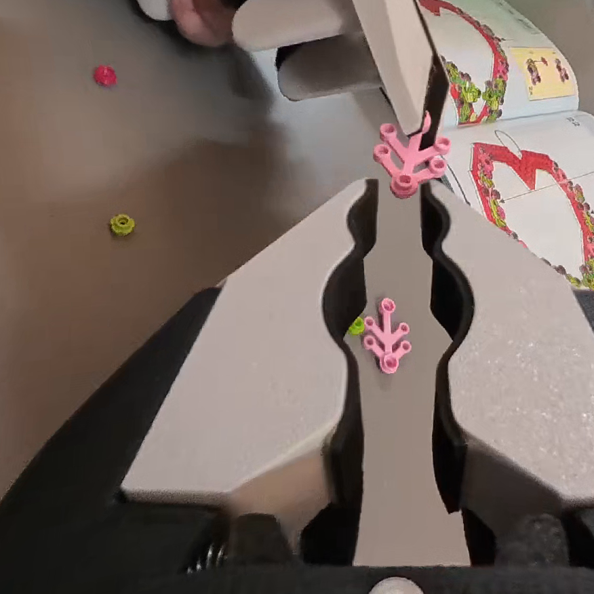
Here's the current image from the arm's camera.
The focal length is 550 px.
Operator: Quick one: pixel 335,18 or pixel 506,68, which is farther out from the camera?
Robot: Pixel 506,68.
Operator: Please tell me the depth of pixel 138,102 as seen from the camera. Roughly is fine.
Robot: Around 23 cm.
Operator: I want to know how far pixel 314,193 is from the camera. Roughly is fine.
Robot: Around 24 cm.
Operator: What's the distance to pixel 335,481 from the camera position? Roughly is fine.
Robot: Around 8 cm.
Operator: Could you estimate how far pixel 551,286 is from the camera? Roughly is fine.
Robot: Around 9 cm.
